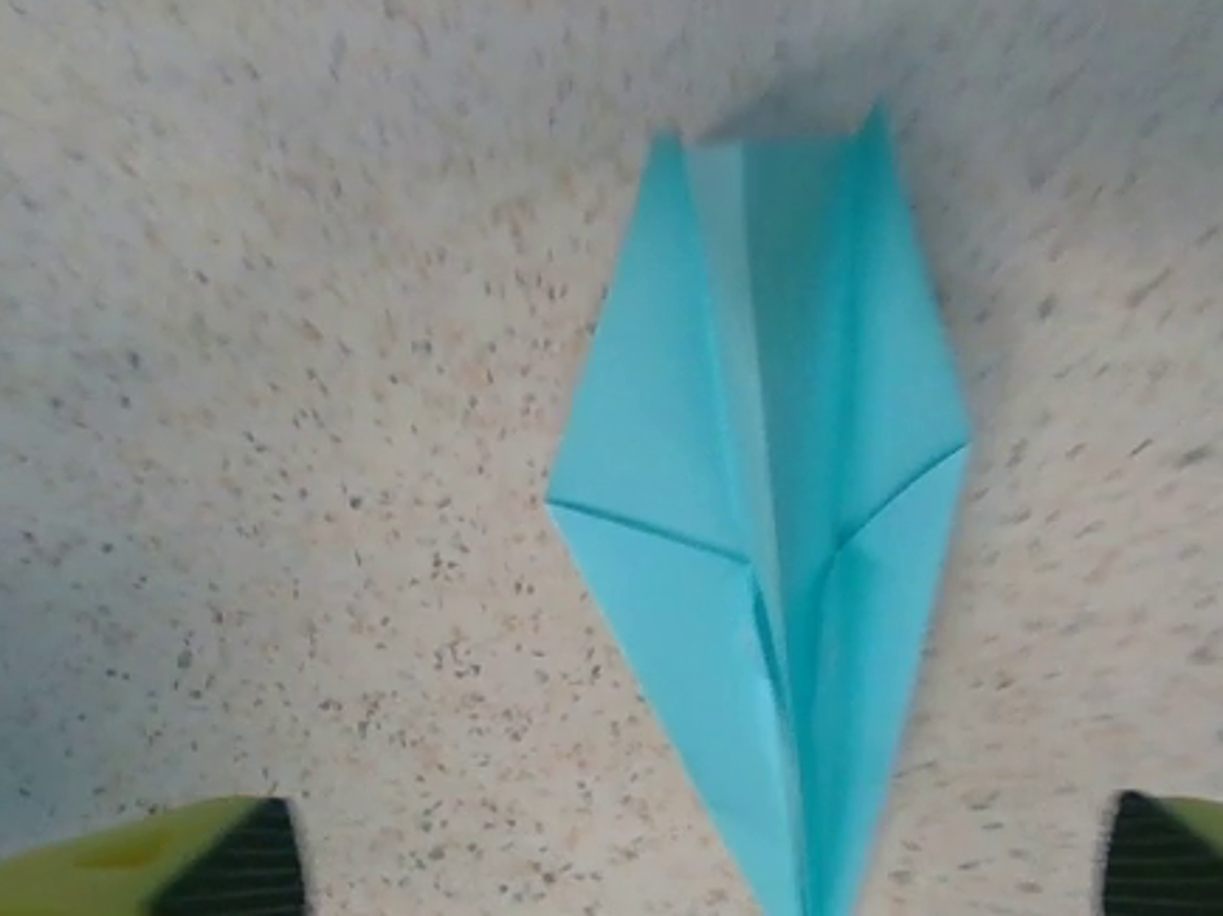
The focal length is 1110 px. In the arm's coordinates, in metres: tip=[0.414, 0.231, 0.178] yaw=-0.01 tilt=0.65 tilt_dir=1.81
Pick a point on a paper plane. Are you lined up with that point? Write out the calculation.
Paper plane: at (770, 601)
Going straight down, the gripper lands at: (829, 718)
Offset right in the picture ≈ -0.011 m
Offset up in the picture ≈ 0.025 m
Picture right, in the arm's axes = (cos(yaw), sin(yaw)) = (cos(-0.01), sin(-0.01)) = (1.000, -0.010)
Picture up, in the arm's axes = (-sin(yaw), cos(yaw)) = (0.010, 1.000)
Move = offset right · picture right + offset up · picture up = -0.011 · (1.000, -0.010) + 0.025 · (0.010, 1.000) = (-0.011, 0.025) m
New position = tip + move = (0.414, 0.231) + (-0.011, 0.025) = (0.403, 0.256) m
Distance to move = √((-0.011)² + 0.025²) = 0.027 m
Lined up (within 0.02 m)? 0.027 ≥ 0.02, so no
